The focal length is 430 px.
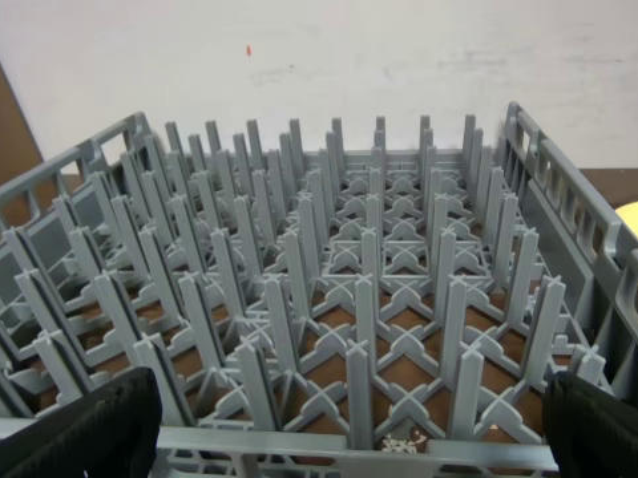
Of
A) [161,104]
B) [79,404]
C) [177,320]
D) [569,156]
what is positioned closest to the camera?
[79,404]

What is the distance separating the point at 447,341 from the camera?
0.841ft

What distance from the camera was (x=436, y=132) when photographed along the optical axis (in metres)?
0.563

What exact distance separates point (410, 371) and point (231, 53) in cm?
45.3

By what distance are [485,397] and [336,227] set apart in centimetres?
25.0

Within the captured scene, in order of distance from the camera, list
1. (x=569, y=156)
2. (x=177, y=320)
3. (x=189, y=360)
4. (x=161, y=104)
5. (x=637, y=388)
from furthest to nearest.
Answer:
(x=161, y=104) → (x=569, y=156) → (x=177, y=320) → (x=189, y=360) → (x=637, y=388)

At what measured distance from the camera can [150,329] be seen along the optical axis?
0.345m

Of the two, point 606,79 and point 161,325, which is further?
point 606,79

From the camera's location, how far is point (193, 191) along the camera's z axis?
56.8cm

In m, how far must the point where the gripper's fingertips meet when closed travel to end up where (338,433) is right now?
0.173

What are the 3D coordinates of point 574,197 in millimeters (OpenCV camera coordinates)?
(197, -32, 316)

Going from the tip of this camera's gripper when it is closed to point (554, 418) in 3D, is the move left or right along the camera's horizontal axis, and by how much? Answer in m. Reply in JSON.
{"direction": "right", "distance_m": 0.044}

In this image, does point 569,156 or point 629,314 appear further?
point 569,156

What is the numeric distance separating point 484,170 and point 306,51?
0.880ft

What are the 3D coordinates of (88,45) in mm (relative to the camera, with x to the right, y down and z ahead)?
(-297, -250, 579)

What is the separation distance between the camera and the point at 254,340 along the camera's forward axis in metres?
0.315

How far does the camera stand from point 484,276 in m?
0.354

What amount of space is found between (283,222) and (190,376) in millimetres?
214

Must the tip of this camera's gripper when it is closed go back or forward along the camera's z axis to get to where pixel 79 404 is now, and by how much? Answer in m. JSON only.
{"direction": "back", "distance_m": 0.018}

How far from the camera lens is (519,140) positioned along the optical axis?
1.516ft

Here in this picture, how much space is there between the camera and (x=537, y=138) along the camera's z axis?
0.395 metres

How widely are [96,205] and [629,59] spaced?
63.9 cm

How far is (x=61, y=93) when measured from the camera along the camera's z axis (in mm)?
619

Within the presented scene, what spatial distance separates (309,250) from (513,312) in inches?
6.61

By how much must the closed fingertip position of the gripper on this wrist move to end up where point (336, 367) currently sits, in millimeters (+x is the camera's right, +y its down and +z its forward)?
(6, 55, 202)

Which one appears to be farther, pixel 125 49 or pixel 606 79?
pixel 125 49

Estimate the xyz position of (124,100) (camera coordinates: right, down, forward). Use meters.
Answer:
(-0.264, -0.189, 0.608)
